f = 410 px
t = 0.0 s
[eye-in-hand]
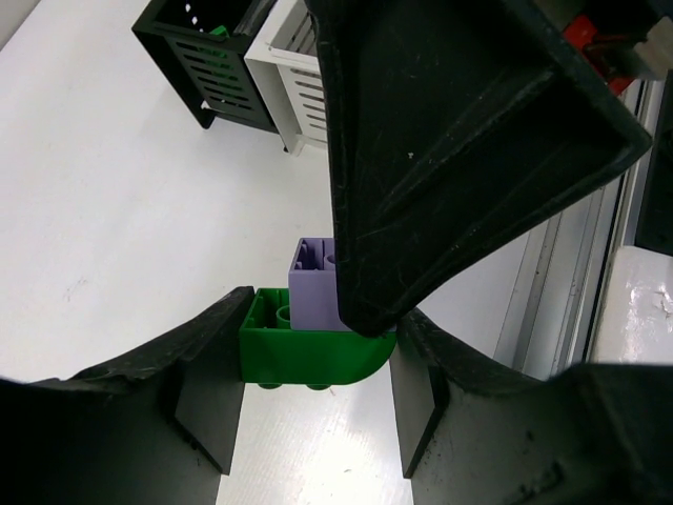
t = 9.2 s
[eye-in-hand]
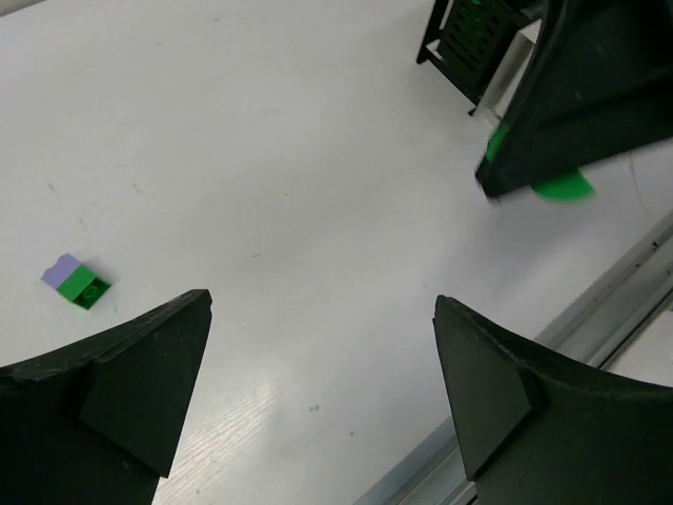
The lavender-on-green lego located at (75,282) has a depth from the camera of 0.369 m.
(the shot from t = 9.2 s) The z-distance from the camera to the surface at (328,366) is 0.391 m.
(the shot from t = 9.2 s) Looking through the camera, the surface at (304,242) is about 0.435 m away.
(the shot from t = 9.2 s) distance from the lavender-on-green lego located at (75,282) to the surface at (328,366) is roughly 0.242 m
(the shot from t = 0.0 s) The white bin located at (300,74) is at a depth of 0.309 m.
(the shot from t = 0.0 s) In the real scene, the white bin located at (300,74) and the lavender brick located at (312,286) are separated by 0.240 m, point to point.
